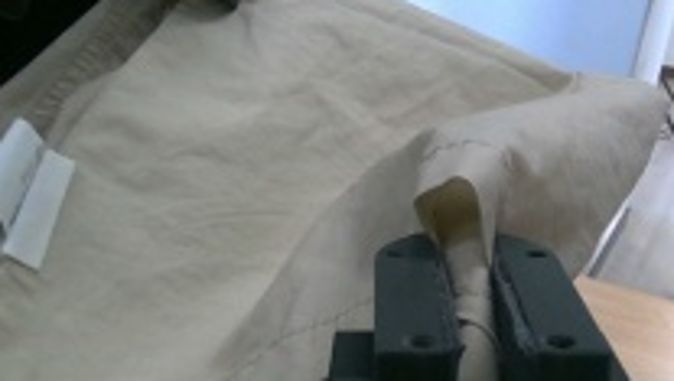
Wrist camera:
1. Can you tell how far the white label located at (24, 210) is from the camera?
19.7 cm.
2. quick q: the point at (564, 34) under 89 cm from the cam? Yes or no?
No.
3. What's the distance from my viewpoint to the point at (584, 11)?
Estimated at 170.7 cm.
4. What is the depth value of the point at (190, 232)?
It's roughly 19.5 cm from the lens.
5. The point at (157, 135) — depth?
21.0 cm from the camera.
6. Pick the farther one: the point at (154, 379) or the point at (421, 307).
I'd go with the point at (154, 379).
